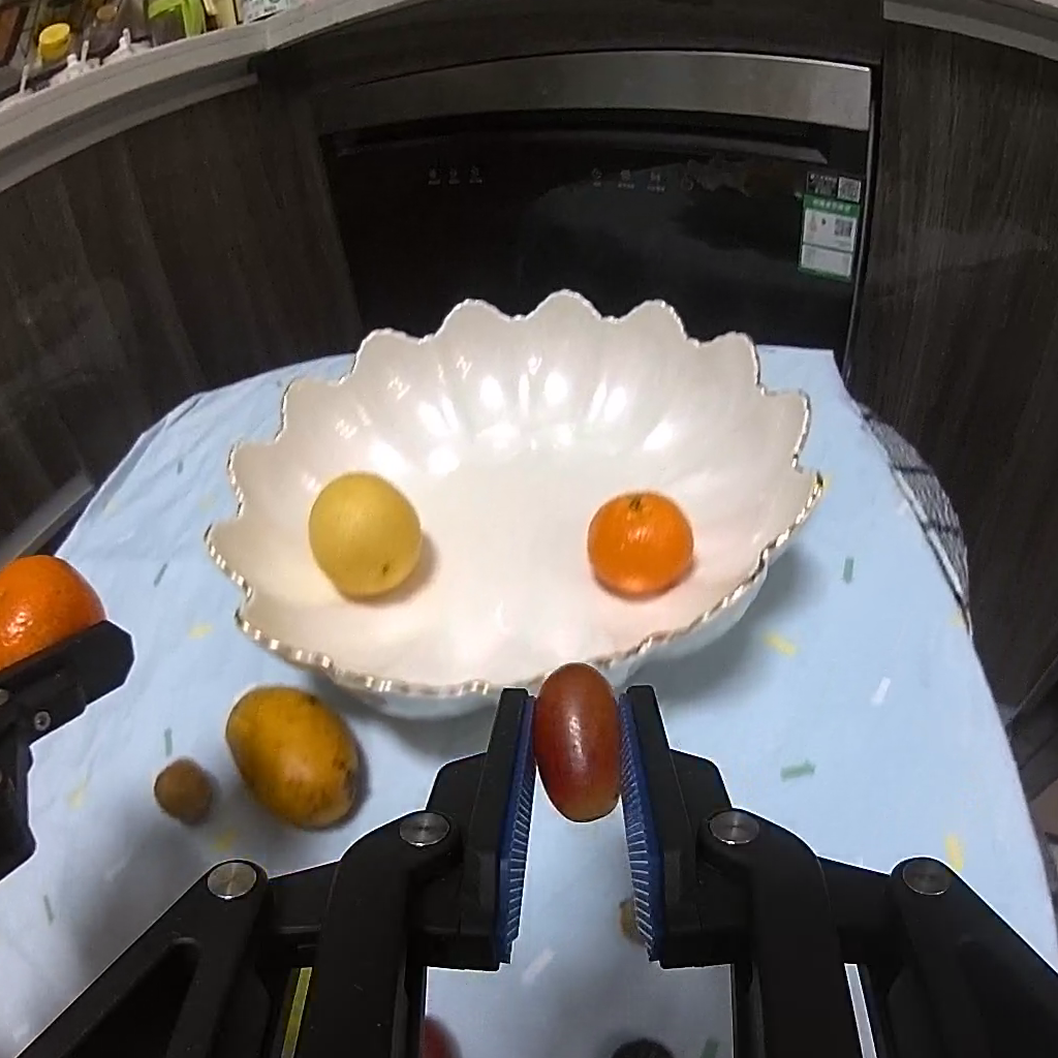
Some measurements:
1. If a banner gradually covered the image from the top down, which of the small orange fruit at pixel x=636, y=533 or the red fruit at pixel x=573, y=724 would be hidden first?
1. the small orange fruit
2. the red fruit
1. the small orange fruit
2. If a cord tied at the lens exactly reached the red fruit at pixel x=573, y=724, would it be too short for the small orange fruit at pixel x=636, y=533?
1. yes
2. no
1. yes
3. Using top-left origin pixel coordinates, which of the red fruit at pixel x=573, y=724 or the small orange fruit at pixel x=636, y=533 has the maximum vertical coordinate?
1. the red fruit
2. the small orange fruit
1. the red fruit
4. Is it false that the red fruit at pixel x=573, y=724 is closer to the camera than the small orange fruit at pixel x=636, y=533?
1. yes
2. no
2. no
